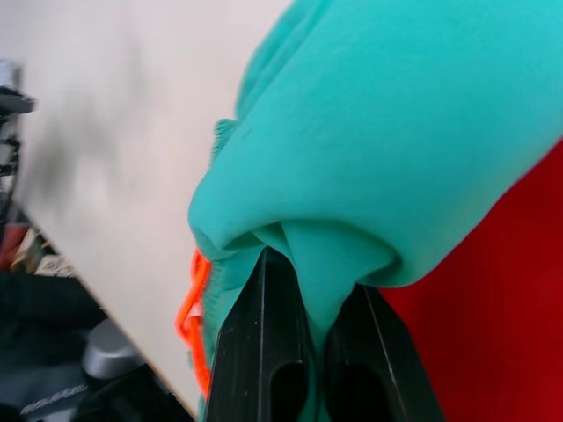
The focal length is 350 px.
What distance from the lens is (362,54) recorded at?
0.213ft

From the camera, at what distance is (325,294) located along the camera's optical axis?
6.2 centimetres

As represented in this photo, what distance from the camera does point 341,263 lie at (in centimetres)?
6.2

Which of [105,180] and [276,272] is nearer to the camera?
[276,272]

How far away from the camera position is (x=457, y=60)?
6.0cm

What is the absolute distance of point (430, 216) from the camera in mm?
60

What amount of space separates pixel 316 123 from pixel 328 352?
0.137 feet

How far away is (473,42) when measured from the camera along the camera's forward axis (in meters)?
0.061

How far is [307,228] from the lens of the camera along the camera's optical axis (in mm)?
64

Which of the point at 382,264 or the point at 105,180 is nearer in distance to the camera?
the point at 382,264

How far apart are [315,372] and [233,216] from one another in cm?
3.4

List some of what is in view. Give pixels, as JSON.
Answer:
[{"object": "t-shirt", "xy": [493, 298]}, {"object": "shorts", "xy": [369, 149]}]

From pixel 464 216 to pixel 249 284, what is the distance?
4.1 cm

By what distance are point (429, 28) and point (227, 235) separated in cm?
5.7

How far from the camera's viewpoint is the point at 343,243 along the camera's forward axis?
0.203 ft

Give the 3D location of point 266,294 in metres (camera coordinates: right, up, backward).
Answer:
(-0.002, -0.015, -0.062)

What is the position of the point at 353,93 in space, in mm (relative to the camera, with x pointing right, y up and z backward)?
(14, 21, -63)
